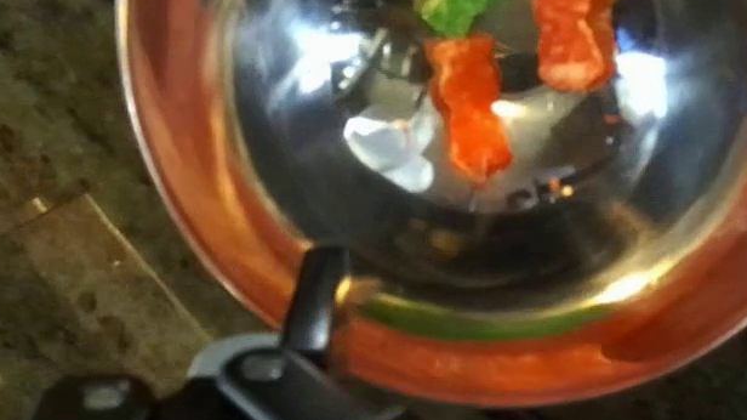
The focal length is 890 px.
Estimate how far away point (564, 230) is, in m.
0.196
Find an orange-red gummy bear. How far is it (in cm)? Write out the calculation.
Position in the image: (468, 111)
Opposite edges: (458, 38), (480, 182)
Size in the image = sqrt((480 - 458)**2 + (182 - 38)**2) = 146 px
Actual size ~ 3.2 cm
Depth = focal length * actual size / size in the image = 890 * 3.2 / 146 = 19.5 cm
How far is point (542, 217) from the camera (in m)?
0.197
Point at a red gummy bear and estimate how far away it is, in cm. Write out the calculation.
Position in the image: (575, 10)
Opposite edges: (532, 11), (610, 6)
Size in the image = sqrt((610 - 532)**2 + (11 - 6)**2) = 78 px
Actual size ~ 1.6 cm
Depth = focal length * actual size / size in the image = 890 * 1.6 / 78 = 18.3 cm
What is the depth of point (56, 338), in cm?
24.1
